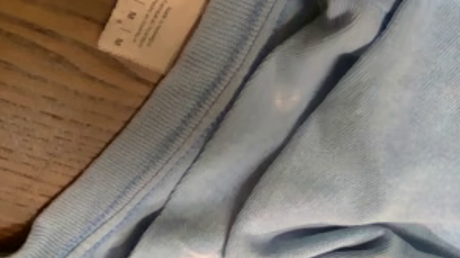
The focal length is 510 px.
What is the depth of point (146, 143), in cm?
16.5
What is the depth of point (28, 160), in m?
0.169
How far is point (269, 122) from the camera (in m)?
0.158
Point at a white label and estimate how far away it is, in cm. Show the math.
Pixel: (157, 11)
Endpoints: (116, 5), (185, 38)
Apparent span = sqrt((185 - 116)^2 + (38 - 5)^2) = 76 px
Actual span: about 2.2 cm
Depth = focal length * actual span / apparent span = 510 * 2.2 / 76 = 14.8 cm
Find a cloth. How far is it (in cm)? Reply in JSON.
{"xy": [410, 121], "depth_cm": 14.6}
